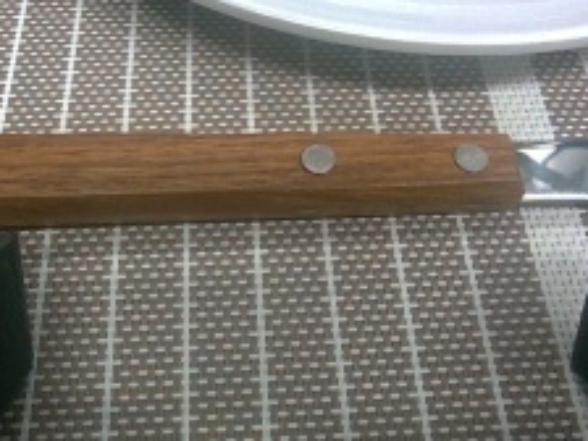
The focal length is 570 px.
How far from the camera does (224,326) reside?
0.316ft

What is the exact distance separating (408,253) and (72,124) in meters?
0.07

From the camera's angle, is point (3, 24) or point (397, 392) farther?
point (3, 24)

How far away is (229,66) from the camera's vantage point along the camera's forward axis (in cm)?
12.3

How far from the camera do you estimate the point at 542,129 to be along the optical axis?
121 millimetres

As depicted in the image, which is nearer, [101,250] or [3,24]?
[101,250]

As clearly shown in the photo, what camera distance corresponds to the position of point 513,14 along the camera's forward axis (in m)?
0.12

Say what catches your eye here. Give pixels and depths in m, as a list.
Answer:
- knife (245, 174): 0.097 m
- striped placemat (245, 384): 0.092 m

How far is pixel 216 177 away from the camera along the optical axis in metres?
0.10

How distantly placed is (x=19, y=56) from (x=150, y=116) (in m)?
0.03

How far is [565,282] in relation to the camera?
10.5cm

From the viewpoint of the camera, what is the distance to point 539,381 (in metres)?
0.10

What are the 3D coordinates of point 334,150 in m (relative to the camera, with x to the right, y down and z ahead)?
(0.007, -0.012, 0.100)

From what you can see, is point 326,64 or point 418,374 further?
point 326,64

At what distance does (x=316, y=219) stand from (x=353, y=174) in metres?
0.01

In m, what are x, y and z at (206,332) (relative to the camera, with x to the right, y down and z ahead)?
(-0.015, 0.019, 0.096)

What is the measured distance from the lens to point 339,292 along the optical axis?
101 millimetres

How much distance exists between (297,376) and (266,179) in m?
0.03
